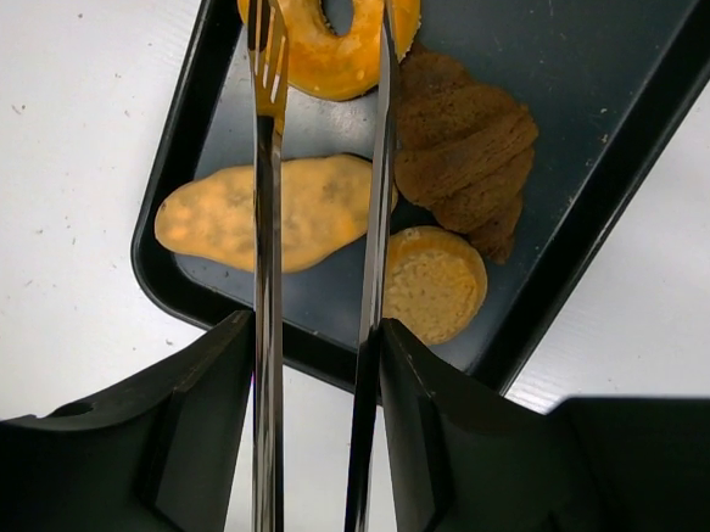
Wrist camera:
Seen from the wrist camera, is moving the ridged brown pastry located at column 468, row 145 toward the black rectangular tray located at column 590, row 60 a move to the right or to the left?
Right.
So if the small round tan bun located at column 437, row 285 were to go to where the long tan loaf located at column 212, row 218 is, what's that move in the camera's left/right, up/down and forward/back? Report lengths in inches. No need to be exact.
Left: 5 in / up: 1 in / back: 0 in.
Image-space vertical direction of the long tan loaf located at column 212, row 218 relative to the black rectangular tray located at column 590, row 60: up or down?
Down.
